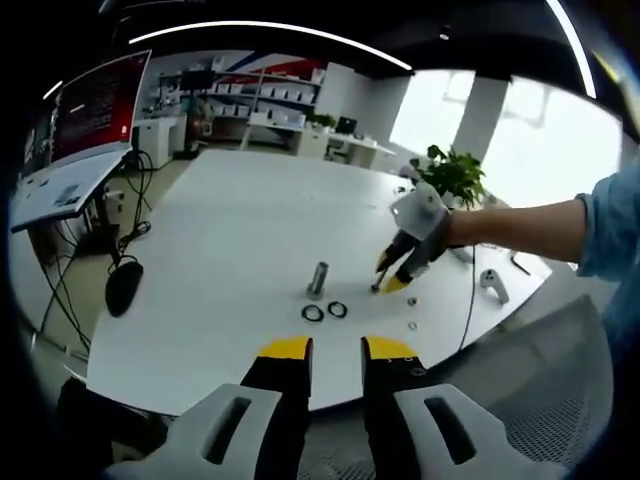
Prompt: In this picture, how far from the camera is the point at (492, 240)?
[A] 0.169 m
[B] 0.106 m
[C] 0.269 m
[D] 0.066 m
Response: C

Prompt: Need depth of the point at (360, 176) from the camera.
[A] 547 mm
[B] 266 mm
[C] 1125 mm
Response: C

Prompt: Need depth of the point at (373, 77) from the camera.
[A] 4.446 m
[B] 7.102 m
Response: A

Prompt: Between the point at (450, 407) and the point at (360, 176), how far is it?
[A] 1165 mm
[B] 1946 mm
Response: A

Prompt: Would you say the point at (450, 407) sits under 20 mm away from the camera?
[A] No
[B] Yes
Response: A

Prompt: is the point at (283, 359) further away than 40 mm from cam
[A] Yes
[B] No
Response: A

